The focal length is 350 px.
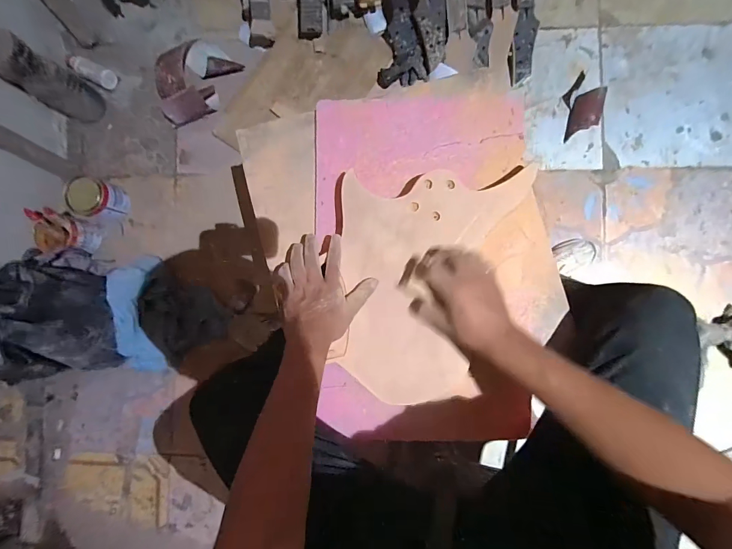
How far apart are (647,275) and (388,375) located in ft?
2.73

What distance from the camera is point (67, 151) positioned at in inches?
41.18

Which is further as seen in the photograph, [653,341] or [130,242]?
[130,242]

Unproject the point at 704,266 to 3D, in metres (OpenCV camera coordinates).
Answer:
(0.879, -0.021, 0.917)

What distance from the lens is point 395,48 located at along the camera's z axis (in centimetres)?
95.5

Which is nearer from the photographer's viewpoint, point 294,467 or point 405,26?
point 294,467

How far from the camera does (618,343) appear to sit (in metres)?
0.45

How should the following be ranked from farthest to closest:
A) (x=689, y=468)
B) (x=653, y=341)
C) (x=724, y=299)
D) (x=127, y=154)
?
(x=127, y=154)
(x=724, y=299)
(x=653, y=341)
(x=689, y=468)

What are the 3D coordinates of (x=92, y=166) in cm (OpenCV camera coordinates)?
(-79.6, -31.6, 103.0)

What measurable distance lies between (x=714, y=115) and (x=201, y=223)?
4.711ft

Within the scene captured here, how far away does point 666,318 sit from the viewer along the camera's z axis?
0.45 meters

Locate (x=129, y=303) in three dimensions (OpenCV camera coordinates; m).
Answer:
(-0.629, 0.076, 0.939)

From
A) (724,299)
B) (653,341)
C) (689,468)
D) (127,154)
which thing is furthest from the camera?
(127,154)

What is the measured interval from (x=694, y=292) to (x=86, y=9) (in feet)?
6.00

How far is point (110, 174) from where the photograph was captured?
104.5 centimetres

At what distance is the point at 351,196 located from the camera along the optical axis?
524 mm

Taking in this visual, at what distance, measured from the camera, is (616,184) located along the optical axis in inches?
36.83

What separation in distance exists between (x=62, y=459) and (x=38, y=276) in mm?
590

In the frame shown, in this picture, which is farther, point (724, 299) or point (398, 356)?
point (724, 299)

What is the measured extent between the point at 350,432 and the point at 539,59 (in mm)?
1047

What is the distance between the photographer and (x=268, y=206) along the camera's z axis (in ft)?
1.91

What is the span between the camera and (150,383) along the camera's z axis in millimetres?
997

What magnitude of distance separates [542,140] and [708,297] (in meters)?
0.59
